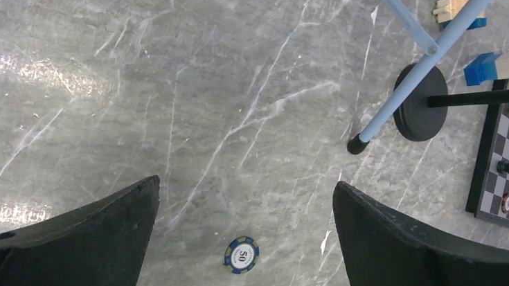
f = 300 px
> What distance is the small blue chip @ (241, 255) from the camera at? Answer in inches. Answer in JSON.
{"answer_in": 12.4}
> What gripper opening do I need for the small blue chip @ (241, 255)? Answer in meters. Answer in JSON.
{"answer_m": 0.038}
